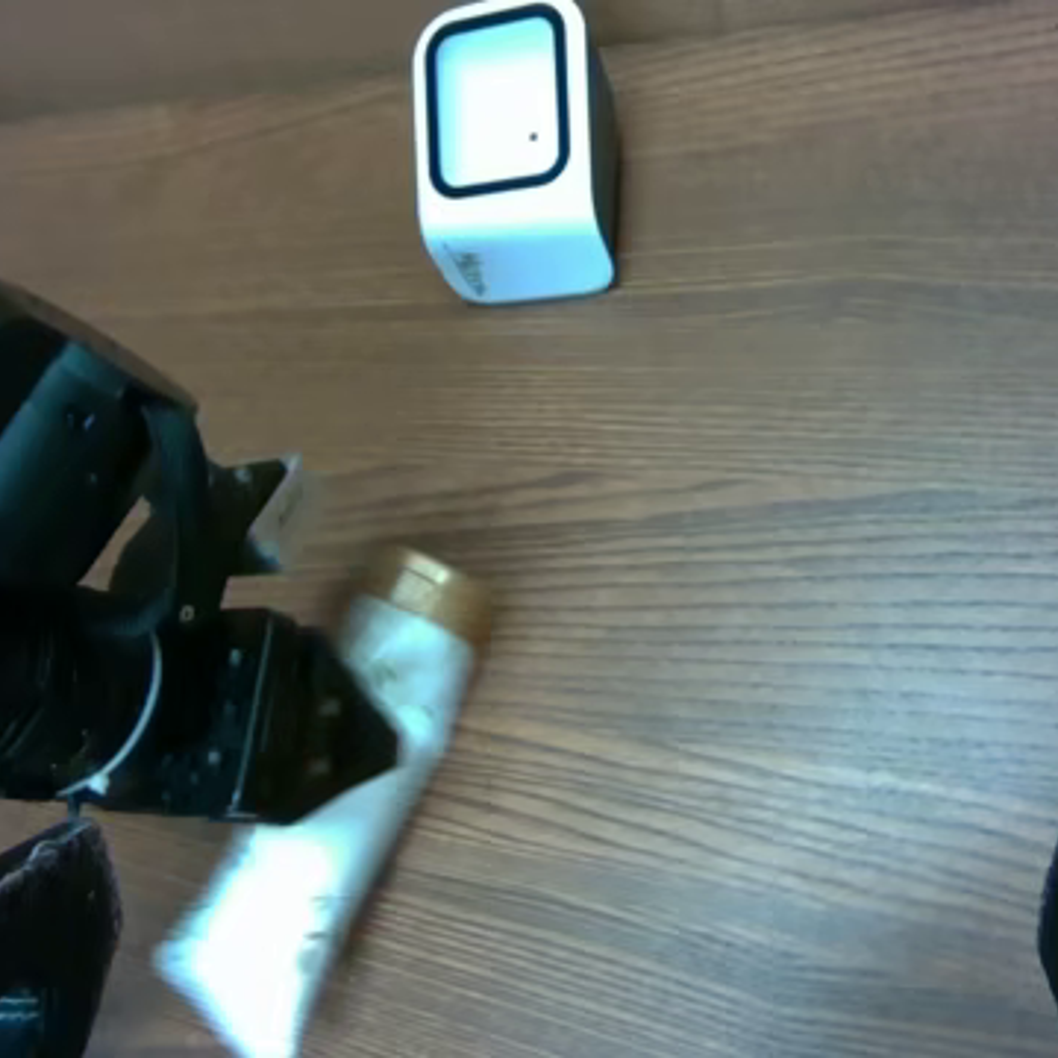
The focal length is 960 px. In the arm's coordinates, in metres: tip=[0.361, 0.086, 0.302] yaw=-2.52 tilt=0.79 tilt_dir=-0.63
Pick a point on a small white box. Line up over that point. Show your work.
Small white box: at (515, 121)
Spot straight below the gripper: (821, 846)
Gap right in the picture ≈ -0.110 m
Gap up in the picture ≈ 0.320 m
Picture right, in the arm's axes = (cos(yaw), sin(yaw)) = (cos(-2.52), sin(-2.52)) = (-0.813, -0.582)
Picture up, in the arm's axes = (-sin(yaw), cos(yaw)) = (0.582, -0.813)
Move = gap right × picture right + gap up × picture up = -0.110 × (-0.813, -0.582) + 0.320 × (0.582, -0.813) = (0.276, -0.196) m
Target = tip + move = (0.361, 0.086) + (0.276, -0.196) = (0.637, -0.110) m
Distance to move = √(0.276² + (-0.196)²) = 0.339 m
Lined up before moving (within 0.02 m)? 0.339 ≥ 0.02, so no
